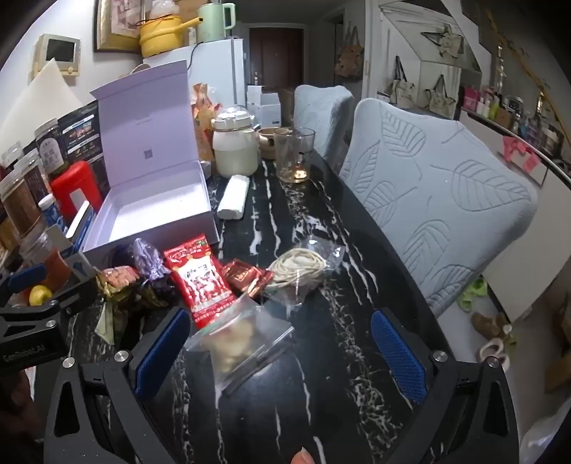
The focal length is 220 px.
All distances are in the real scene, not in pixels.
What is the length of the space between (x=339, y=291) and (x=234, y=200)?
0.772 feet

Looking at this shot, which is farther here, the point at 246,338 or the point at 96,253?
the point at 96,253

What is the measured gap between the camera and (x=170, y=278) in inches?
9.61

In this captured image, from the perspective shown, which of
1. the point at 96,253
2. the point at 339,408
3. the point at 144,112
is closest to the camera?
the point at 339,408

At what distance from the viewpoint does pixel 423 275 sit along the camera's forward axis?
0.302m

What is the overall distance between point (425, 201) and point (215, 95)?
812 mm

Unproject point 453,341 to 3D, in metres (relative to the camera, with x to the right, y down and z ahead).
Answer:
(0.816, 0.464, 0.722)

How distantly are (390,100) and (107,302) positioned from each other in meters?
2.193

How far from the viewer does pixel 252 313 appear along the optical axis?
0.660 feet

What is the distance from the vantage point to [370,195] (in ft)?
1.459

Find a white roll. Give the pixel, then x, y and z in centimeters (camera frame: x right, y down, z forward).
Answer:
(234, 198), at (-8.4, -8.0, 38.0)

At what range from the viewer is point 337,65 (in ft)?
5.501

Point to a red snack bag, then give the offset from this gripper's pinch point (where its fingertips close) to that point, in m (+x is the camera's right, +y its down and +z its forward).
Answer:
(200, 282), offset (-0.094, 0.008, 0.109)

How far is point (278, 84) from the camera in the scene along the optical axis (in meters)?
3.100

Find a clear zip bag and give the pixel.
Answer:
(239, 343)

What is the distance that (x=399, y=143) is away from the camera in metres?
0.368

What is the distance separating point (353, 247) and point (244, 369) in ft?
0.747

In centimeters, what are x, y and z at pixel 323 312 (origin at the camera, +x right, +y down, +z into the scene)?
(4.9, 8.0, 24.1)

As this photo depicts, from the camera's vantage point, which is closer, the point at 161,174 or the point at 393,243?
the point at 393,243

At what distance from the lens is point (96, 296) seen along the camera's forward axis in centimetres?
24.0
